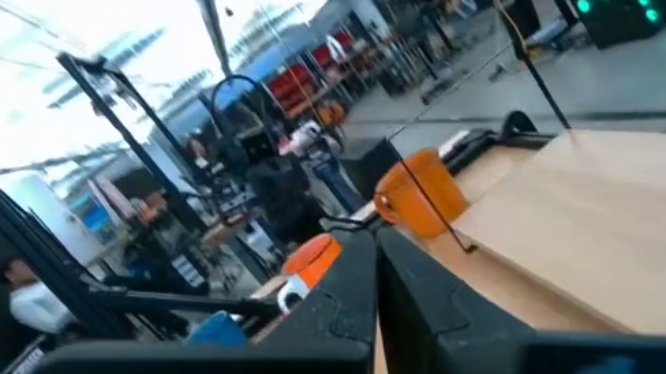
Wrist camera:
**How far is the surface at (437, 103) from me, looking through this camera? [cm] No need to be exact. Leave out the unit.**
434

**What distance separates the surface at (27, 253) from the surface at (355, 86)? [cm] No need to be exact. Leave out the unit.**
442

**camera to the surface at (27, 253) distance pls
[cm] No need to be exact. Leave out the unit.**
66

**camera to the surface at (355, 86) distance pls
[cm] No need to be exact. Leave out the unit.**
486

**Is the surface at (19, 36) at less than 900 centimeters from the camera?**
Yep.

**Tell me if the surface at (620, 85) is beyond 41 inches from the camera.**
Yep.

